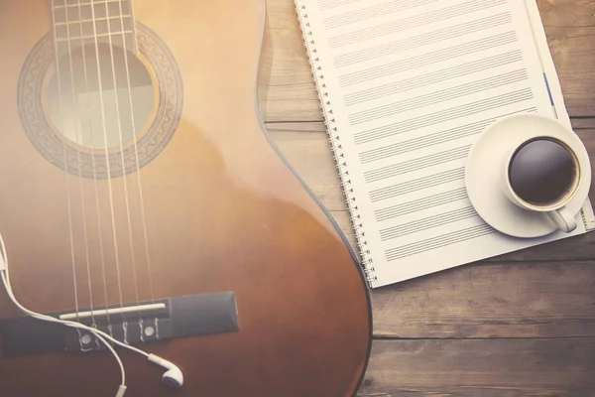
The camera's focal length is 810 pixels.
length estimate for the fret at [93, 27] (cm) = 7
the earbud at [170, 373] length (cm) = 4
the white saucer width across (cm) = 12
